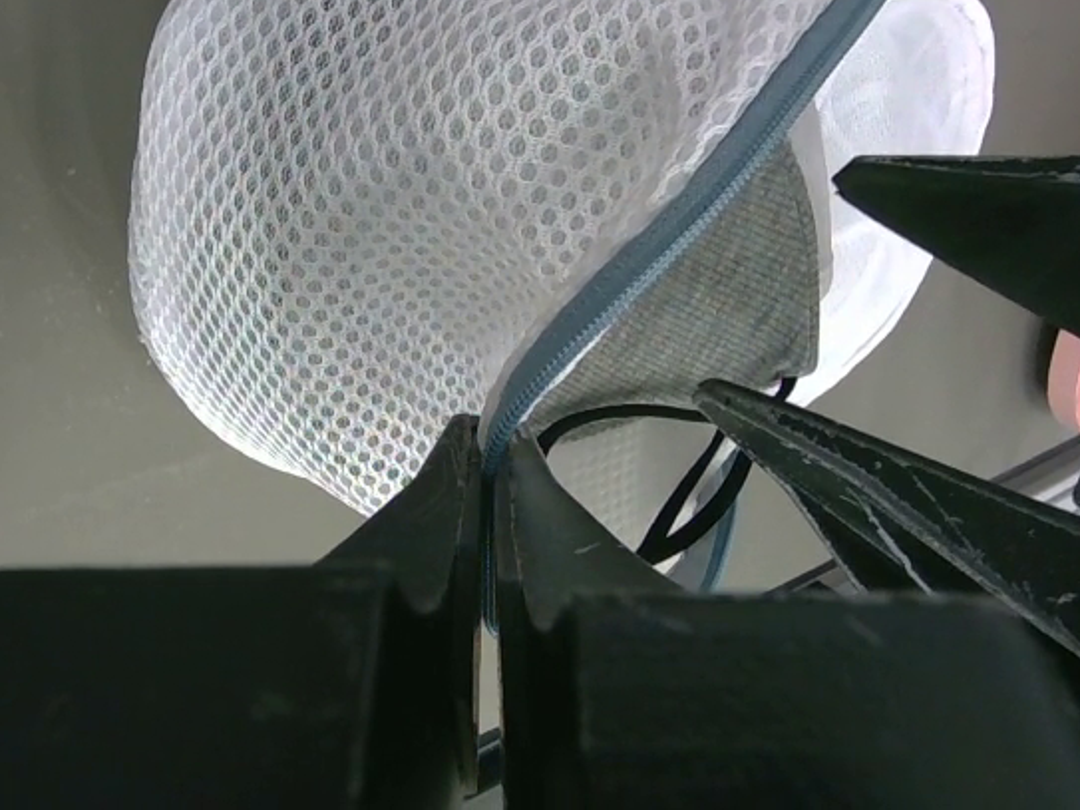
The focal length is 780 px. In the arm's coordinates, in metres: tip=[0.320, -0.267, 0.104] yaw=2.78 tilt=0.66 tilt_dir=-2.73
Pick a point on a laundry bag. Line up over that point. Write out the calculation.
Laundry bag: pixel (502, 122)
Where the gripper would land: (342, 290)
Gap right in the picture ≈ 0.002 m
Gap up in the picture ≈ 0.059 m
Picture right, in the arm's axes = (cos(yaw), sin(yaw)) = (cos(2.78), sin(2.78)) = (-0.935, 0.354)
Picture up, in the arm's axes = (-sin(yaw), cos(yaw)) = (-0.354, -0.935)
Move = gap right × picture right + gap up × picture up = 0.002 × (-0.935, 0.354) + 0.059 × (-0.354, -0.935) = (-0.023, -0.054) m
Target = tip + move = (0.320, -0.267) + (-0.023, -0.054) = (0.297, -0.321) m
Distance to move = √((-0.023)² + (-0.054)²) = 0.059 m
Already lined up (within 0.02 m)? 0.059 ≥ 0.02, so no
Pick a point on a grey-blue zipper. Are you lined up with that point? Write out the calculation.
Grey-blue zipper: pixel (758, 132)
Where the gripper would land: (342, 290)
Gap right in the picture ≈ 0.021 m
Gap up in the picture ≈ 0.060 m
Picture right, in the arm's axes = (cos(yaw), sin(yaw)) = (cos(2.78), sin(2.78)) = (-0.935, 0.354)
Picture up, in the arm's axes = (-sin(yaw), cos(yaw)) = (-0.354, -0.935)
Move = gap right × picture right + gap up × picture up = 0.021 × (-0.935, 0.354) + 0.060 × (-0.354, -0.935) = (-0.041, -0.049) m
Target = tip + move = (0.320, -0.267) + (-0.041, -0.049) = (0.279, -0.316) m
Distance to move = √((-0.041)² + (-0.049)²) = 0.064 m
Lined up (within 0.02 m)? 0.064 ≥ 0.02, so no
